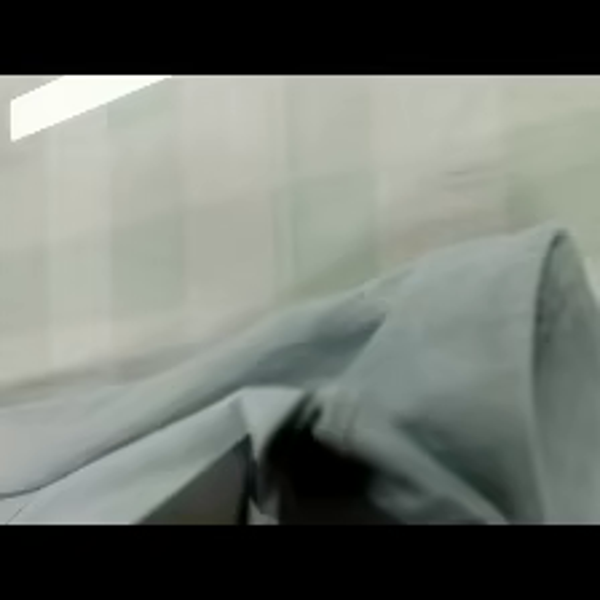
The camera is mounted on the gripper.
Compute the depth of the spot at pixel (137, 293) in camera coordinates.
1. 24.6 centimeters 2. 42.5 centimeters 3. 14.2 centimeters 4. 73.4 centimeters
1
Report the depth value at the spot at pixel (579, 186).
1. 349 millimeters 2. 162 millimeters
2
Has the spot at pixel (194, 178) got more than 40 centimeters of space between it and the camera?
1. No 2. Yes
1
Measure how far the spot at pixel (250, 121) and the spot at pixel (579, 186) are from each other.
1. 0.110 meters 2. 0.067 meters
1
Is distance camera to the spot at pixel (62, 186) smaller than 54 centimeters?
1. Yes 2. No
1
